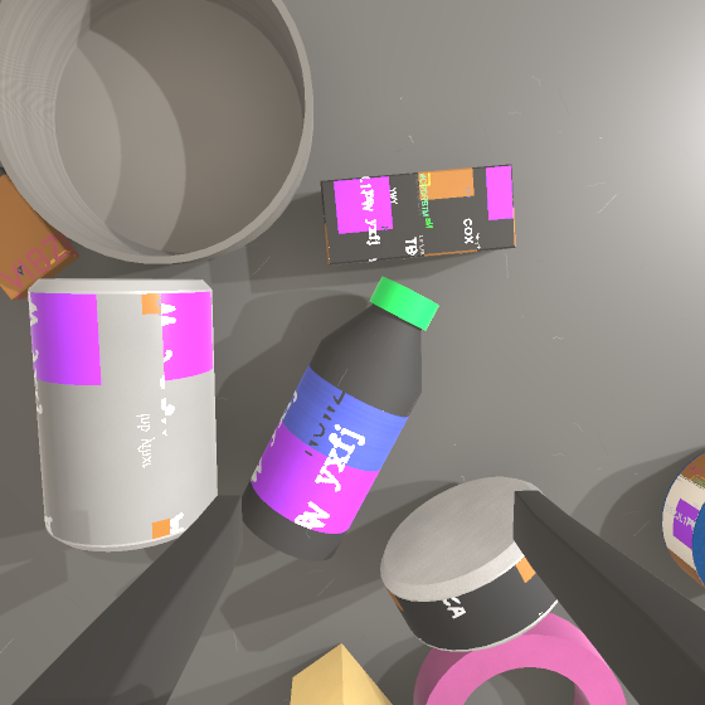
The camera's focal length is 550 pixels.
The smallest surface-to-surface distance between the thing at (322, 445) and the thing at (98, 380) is 10 millimetres.
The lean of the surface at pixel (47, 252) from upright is 90 deg.
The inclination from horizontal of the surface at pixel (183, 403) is 53 deg.
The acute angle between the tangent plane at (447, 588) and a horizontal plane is 50 deg.
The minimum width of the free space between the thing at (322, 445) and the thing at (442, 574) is 21 millimetres.
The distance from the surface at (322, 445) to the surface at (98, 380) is 94 millimetres.
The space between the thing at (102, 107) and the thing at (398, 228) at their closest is 8 millimetres.
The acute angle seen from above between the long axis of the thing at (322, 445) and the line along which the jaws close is 62 deg.
